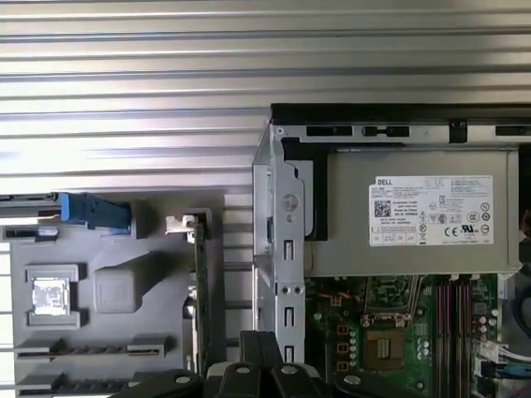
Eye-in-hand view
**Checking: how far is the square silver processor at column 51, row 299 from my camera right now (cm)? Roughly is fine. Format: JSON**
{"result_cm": 36}

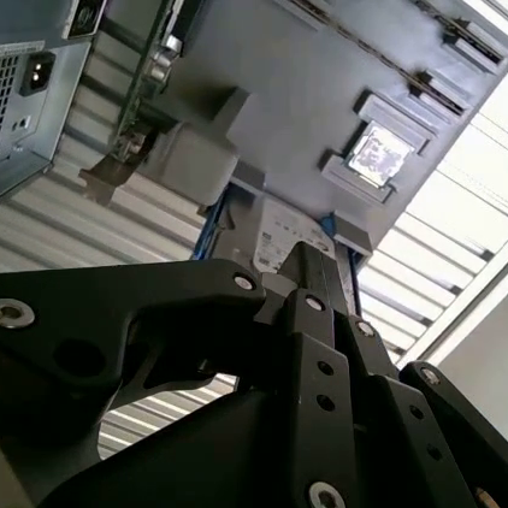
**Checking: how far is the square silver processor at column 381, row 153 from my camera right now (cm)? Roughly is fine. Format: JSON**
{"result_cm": 33}

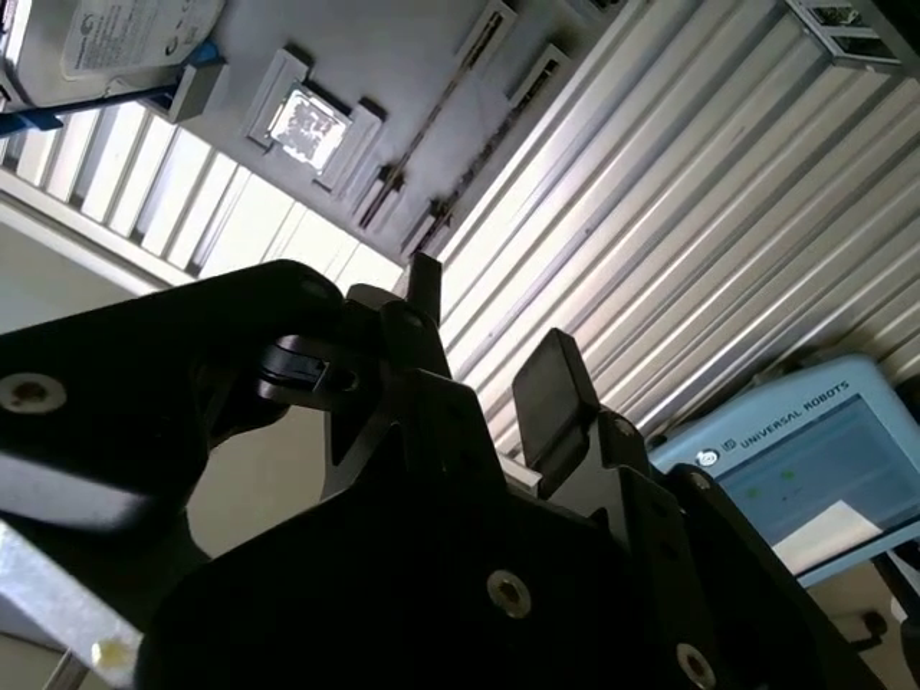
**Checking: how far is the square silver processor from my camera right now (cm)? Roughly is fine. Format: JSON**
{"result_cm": 32}

